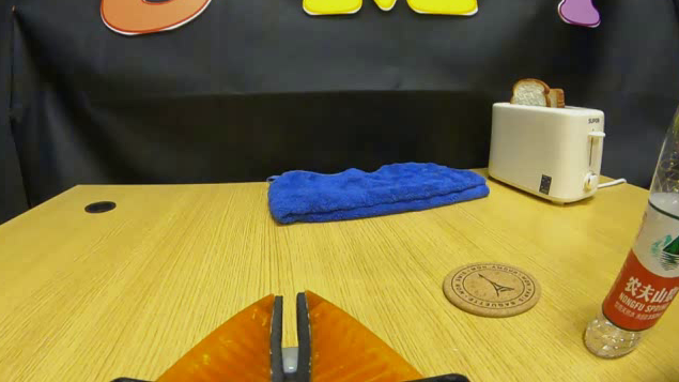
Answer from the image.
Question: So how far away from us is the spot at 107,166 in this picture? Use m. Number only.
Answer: 0.603

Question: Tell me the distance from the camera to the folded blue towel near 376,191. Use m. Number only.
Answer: 0.468

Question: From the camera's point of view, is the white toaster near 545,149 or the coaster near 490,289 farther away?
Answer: white toaster

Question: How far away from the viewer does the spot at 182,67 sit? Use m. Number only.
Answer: 0.546

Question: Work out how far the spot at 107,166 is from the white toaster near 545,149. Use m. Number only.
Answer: 0.814

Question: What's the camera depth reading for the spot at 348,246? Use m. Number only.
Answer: 0.370

